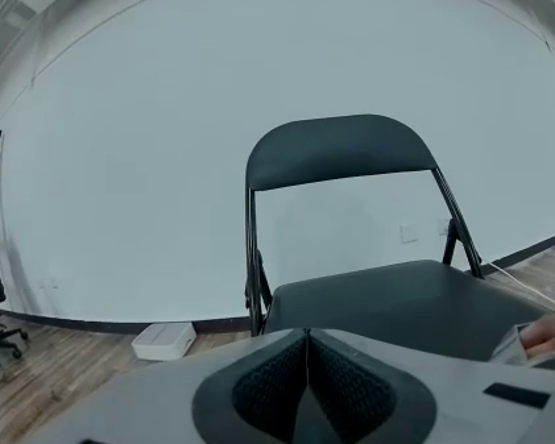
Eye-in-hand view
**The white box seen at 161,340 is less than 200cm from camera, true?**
Yes

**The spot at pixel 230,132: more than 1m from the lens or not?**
No

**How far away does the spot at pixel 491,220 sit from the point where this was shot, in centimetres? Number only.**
71.3

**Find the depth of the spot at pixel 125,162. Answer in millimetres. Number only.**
847

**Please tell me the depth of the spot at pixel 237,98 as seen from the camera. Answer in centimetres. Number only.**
79.7

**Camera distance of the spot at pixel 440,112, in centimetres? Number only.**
72.8

